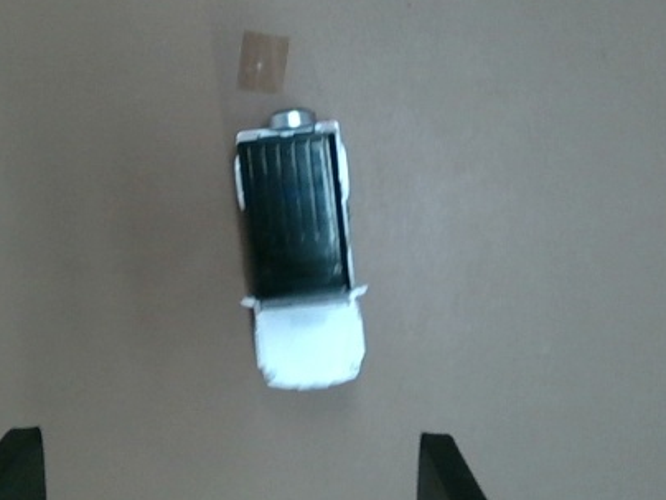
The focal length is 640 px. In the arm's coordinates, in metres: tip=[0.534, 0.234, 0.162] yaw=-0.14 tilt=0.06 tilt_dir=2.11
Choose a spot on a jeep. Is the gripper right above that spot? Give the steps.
Jeep: at (300, 256)
Going straight down, the gripper lands at: (266, 322)
Error right in the picture ≈ 0.016 m
Error up in the picture ≈ 0.034 m
Picture right, in the arm's axes = (cos(yaw), sin(yaw)) = (cos(-0.14), sin(-0.14)) = (0.990, -0.140)
Picture up, in the arm's axes = (-sin(yaw), cos(yaw)) = (0.140, 0.990)
Move = error right · picture right + error up · picture up = 0.016 · (0.990, -0.140) + 0.034 · (0.140, 0.990) = (0.021, 0.031) m
Target = tip + move = (0.534, 0.234) + (0.021, 0.031) = (0.555, 0.265) m
Distance to move = √(0.021² + 0.031²) = 0.037 m
Lined up (within 0.02 m)? 0.037 ≥ 0.02, so no
